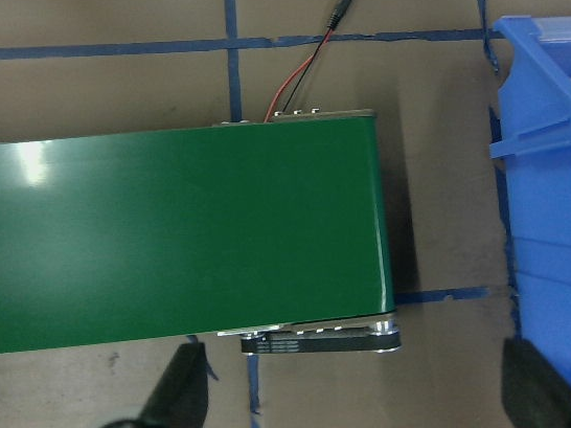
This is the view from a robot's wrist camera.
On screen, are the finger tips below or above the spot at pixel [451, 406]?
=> Above.
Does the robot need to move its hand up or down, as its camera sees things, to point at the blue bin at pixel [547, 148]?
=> Up.
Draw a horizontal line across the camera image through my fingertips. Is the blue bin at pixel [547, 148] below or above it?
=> Above.
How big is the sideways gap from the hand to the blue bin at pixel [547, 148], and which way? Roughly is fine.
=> Right by 155 mm.
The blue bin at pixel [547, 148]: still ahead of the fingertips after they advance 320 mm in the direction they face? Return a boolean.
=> False
